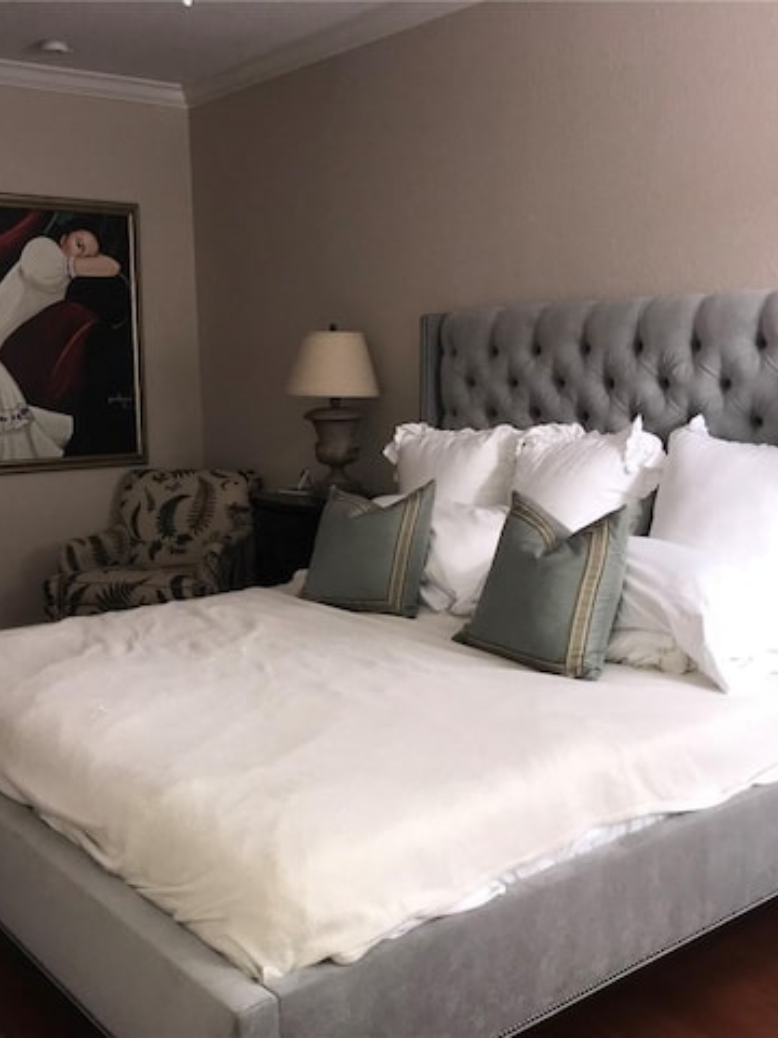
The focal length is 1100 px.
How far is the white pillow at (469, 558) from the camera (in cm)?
310.5
